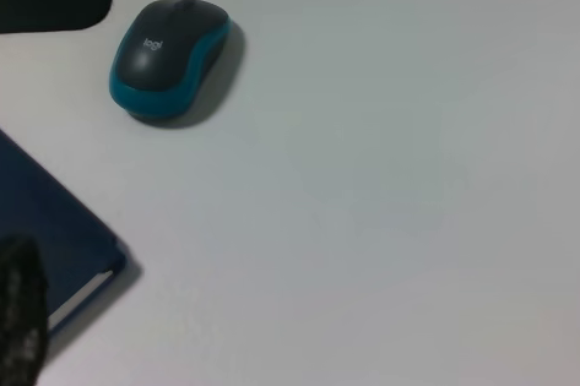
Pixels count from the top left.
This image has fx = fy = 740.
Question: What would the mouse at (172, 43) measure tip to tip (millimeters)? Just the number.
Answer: 82

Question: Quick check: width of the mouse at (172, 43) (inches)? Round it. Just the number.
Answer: 2

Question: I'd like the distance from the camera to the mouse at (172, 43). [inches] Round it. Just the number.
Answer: 17

